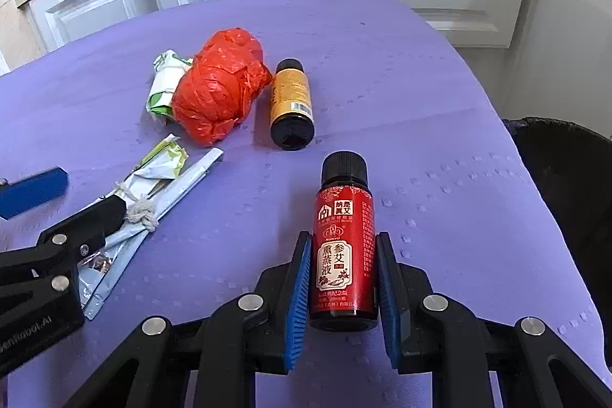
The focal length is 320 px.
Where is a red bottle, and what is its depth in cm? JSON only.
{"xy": [342, 288], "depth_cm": 9.5}
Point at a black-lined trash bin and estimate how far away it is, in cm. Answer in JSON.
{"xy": [608, 204], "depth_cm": 28.5}
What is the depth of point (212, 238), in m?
0.14
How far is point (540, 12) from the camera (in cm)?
55.9
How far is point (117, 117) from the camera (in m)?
0.20
